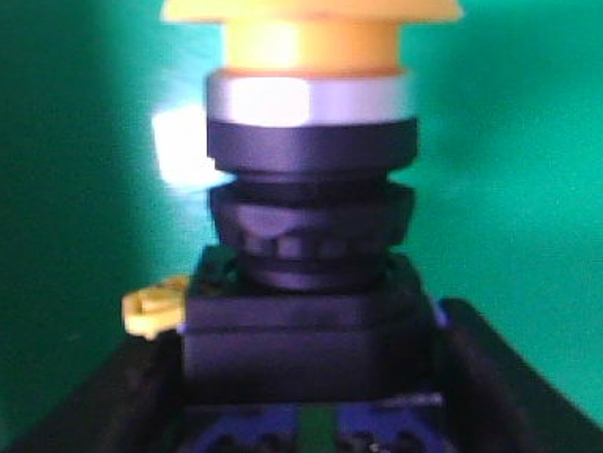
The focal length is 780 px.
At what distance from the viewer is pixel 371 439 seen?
91 millimetres

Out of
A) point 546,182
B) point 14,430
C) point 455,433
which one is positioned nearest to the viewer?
point 455,433

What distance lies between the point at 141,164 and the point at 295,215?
9.1cm

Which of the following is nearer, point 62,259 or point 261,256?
point 261,256

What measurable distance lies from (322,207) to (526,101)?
0.088 metres

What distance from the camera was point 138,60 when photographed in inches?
6.68

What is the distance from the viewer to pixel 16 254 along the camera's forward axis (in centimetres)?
17.9

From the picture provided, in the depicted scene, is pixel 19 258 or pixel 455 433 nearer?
pixel 455 433

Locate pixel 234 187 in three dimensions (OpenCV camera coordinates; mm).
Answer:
(-8, -5, 98)

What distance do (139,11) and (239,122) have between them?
8.9cm

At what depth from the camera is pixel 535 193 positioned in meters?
0.165

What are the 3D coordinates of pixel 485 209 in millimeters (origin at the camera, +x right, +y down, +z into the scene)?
(39, -4, 167)

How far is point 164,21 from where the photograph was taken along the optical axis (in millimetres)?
168

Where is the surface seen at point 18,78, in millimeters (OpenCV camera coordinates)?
(-63, -33, 173)

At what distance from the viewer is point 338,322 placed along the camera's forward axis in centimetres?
9.1

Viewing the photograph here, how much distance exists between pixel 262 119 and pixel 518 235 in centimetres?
9.3

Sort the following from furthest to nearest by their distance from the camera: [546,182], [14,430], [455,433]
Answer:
[14,430], [546,182], [455,433]

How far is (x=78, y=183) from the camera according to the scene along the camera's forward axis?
0.175 meters

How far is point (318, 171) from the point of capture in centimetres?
9.0

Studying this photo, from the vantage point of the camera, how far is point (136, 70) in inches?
6.70

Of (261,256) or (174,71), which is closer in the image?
(261,256)

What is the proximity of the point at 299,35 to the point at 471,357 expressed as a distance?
0.043 meters
